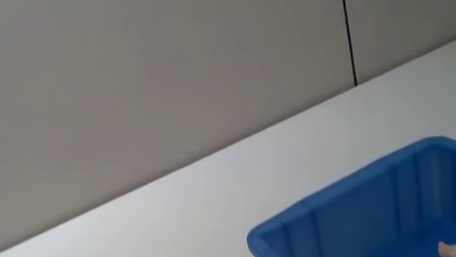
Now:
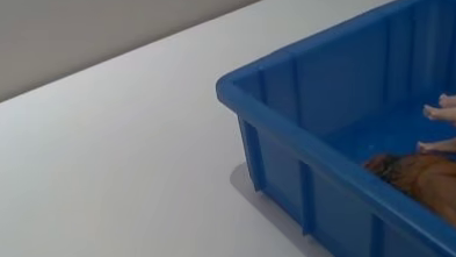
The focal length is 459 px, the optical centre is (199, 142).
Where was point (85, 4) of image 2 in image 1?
[137, 133]
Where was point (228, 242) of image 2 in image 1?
out of view
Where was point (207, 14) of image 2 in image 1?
[242, 131]
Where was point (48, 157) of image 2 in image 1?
out of view
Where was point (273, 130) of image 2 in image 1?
out of view
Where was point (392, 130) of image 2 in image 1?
out of view
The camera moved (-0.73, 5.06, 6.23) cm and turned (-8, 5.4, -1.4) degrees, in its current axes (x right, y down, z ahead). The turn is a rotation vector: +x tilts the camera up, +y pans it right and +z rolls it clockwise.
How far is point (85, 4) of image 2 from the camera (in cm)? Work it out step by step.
Match in image 1: (137, 133)
Lens distortion: small
Without the rotation = (137, 133) rotated by (8, -5.4, 1.4) degrees = (92, 65)
Disparity in y = 65 - 4 = 61 px
Pixels from centre = 65 - 142 = -77 px
Depth = (focal length * move down - pixels from centre * move ahead) / disparity = (459 * 5.06 - (-77) * 6.23) / 61 = (2322.54 - (-479.71)) / 61 = 2802.25 / 61 = 45.9 cm
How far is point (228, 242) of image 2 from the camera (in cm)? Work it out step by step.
Match in image 1: out of view, so can't triangulate
Depth ~ 24.9 cm
